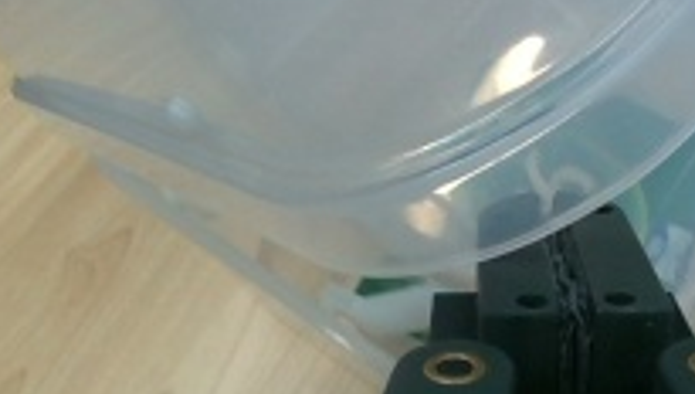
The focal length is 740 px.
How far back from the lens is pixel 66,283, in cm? 32.1 centimeters
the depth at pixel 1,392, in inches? 11.9 inches
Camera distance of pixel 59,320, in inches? 12.3 inches
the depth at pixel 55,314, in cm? 31.4 centimeters
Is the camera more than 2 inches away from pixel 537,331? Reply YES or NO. YES
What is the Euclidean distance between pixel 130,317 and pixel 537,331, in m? 0.245 meters
